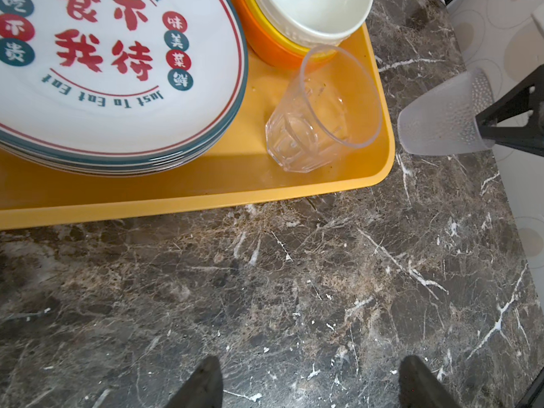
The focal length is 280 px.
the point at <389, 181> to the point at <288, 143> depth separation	11 cm
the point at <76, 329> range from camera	20 cm
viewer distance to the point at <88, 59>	22 cm
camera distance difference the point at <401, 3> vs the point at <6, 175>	27 cm
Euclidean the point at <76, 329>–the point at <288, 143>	20 cm
